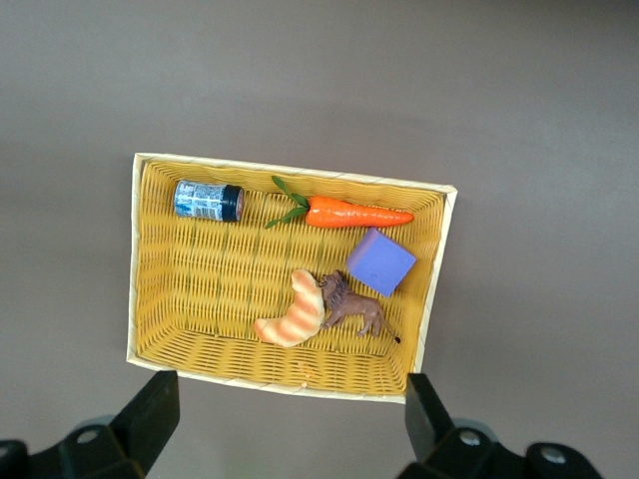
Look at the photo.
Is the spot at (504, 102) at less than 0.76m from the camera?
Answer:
Yes.
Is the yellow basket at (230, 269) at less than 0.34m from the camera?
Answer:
No.
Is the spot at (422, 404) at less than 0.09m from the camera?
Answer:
No.
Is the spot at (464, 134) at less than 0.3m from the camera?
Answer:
No.
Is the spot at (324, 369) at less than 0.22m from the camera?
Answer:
No.
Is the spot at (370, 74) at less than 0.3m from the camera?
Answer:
No.
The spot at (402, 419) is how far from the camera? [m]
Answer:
0.583
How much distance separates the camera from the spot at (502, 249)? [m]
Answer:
0.535
